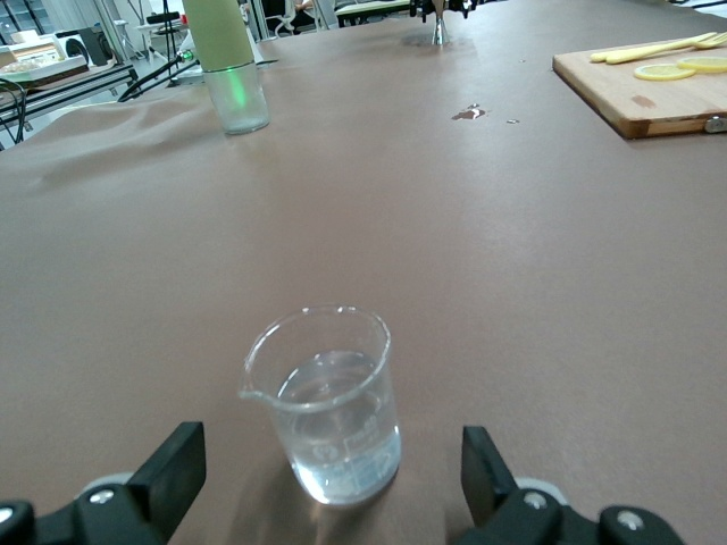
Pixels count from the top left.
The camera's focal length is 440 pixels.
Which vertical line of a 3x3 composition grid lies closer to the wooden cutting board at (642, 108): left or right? Right.
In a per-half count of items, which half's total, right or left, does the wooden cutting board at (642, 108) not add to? Left.
